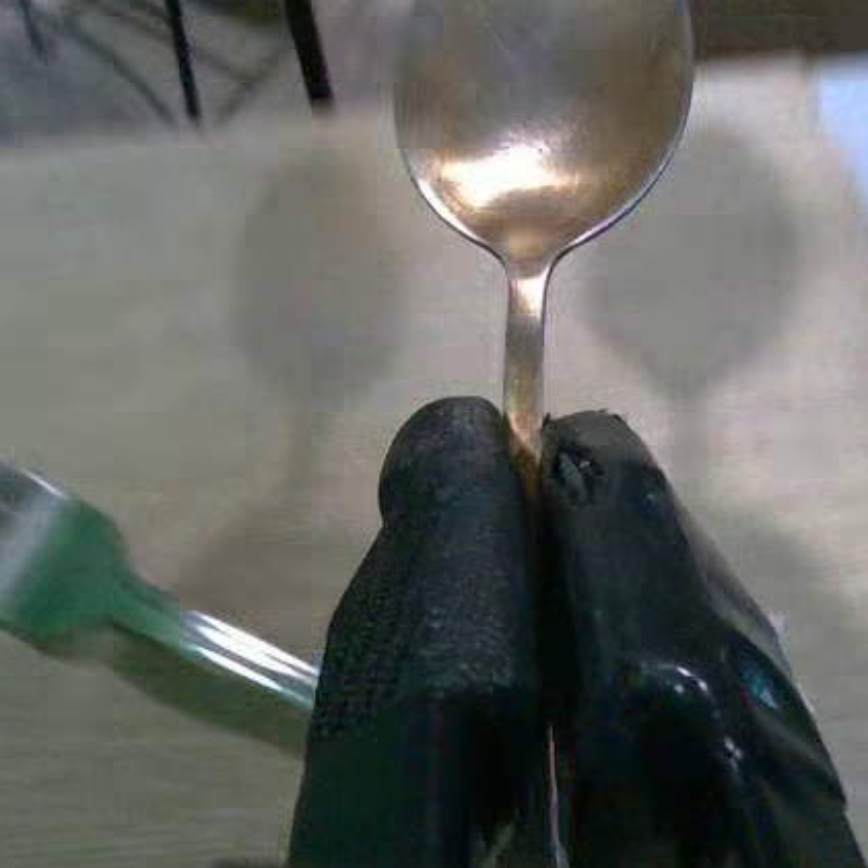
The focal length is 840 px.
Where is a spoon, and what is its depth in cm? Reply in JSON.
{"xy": [547, 69], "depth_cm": 11.4}
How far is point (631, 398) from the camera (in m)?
0.156
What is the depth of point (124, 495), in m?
0.151
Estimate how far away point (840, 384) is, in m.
0.152
